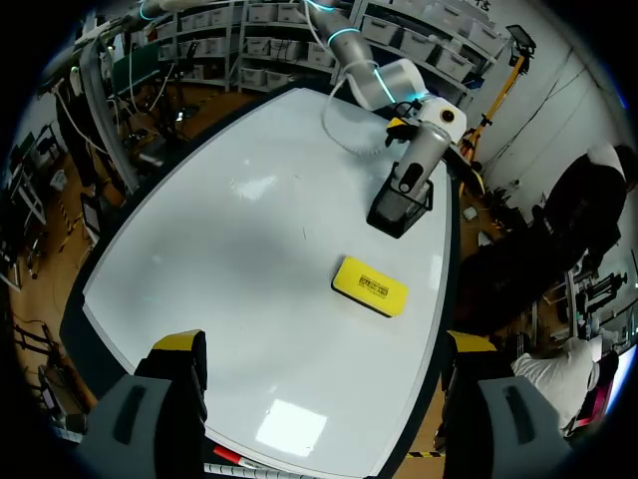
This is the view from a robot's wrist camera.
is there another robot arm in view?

yes, there's one reaching in from the top.

How far from the camera would you say the point at (179,116) is? Tell me briefly.

The camera is 153.0 cm from the point at (179,116).

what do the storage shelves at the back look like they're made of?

metal, by the look of it

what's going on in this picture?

a gripper camera looks down at a whiteboard with a yellow eraser on it, while another robot arm works by a dark holder in a cluttered lab.

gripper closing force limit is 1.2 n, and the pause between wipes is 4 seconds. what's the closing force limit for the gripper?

the gripper's closing force limit is 1.2 n.

For the eraser at (371,286) and the point at (281,142), whose distance to the camera is larger? Tell me briefly.

The point at (281,142).

